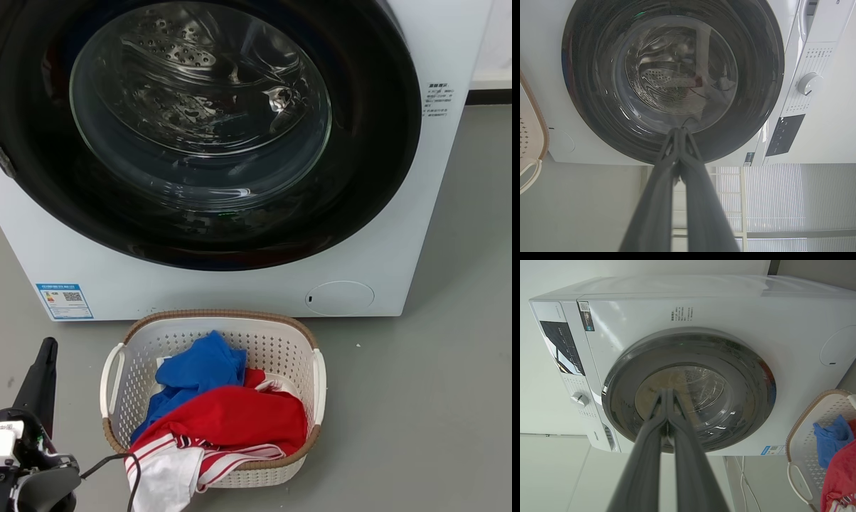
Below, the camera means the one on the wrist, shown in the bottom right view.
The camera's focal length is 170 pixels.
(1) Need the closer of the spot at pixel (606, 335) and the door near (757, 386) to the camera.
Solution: spot at pixel (606, 335)
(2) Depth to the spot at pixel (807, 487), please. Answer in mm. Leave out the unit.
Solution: 521
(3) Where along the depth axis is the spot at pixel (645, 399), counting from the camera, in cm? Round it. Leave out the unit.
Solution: 53
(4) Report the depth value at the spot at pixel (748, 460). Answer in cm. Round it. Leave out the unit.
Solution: 124
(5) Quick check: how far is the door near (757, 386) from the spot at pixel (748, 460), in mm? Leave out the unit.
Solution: 959
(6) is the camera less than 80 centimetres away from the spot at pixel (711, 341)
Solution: yes
